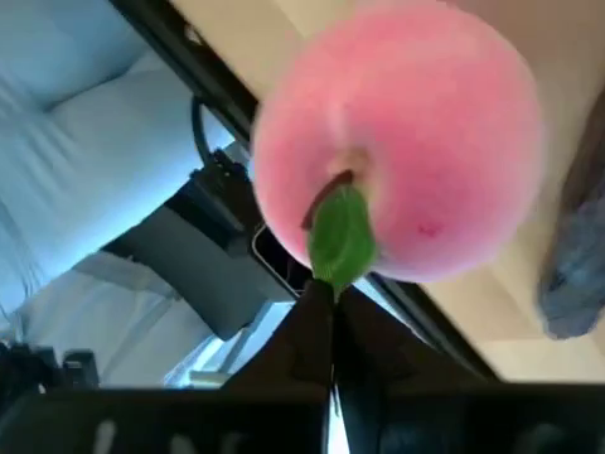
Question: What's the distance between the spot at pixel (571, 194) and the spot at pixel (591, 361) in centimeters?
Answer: 12.2

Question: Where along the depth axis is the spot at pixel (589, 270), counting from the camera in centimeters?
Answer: 14.3

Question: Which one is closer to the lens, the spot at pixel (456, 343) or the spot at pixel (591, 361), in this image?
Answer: spot at pixel (591, 361)

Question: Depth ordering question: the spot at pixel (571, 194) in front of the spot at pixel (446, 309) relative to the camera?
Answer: yes

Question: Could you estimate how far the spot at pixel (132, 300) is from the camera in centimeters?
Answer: 108.6

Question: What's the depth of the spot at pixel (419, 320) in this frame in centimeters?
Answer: 24.5

